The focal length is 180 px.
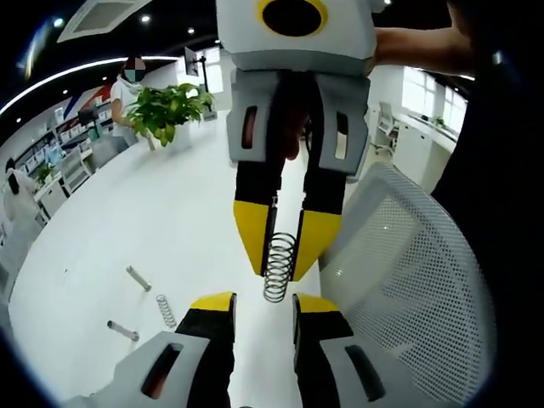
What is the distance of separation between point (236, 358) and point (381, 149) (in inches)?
138.56

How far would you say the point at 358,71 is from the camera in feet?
0.216

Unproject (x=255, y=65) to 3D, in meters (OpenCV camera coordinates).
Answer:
(-0.007, -0.084, 0.078)

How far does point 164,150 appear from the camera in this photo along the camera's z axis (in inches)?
29.45

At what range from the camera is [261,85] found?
0.279 ft

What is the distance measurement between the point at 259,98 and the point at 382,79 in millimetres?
5026

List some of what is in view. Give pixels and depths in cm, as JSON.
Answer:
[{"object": "small silver coil spring", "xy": [278, 268], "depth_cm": 10.5}]

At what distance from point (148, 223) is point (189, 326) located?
1.206 ft

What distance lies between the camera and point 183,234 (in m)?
0.322

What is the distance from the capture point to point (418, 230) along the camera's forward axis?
0.495 ft

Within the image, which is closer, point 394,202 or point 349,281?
point 394,202

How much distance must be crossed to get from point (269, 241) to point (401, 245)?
0.591ft

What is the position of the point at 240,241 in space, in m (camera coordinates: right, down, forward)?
(-0.047, 0.051, 0.305)

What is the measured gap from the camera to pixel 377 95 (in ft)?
10.251

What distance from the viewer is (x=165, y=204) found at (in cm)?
40.1

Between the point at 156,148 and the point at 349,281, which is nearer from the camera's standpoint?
the point at 349,281

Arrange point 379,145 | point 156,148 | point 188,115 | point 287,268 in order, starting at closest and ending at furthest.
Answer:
point 287,268 → point 188,115 → point 156,148 → point 379,145

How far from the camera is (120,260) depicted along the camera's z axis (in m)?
0.265
